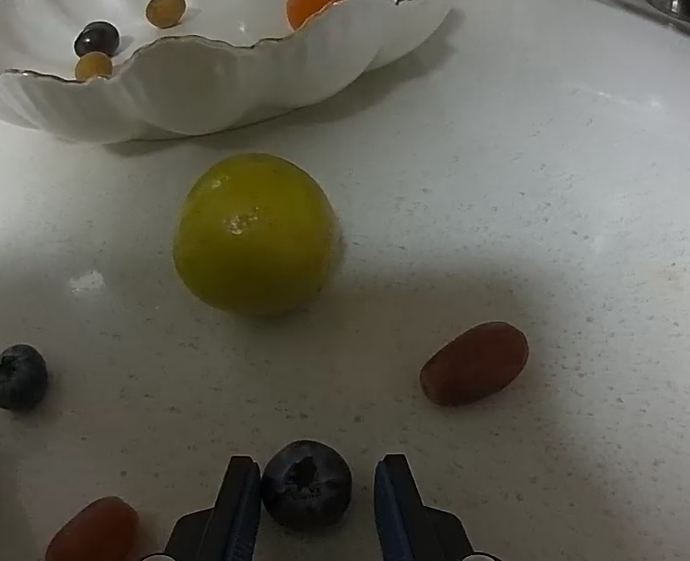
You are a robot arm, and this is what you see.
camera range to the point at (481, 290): 16.5 centimetres
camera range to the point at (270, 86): 18.1 centimetres
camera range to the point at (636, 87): 25.4 centimetres
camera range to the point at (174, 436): 13.7 centimetres
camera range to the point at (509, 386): 14.3 centimetres
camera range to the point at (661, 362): 14.4 centimetres
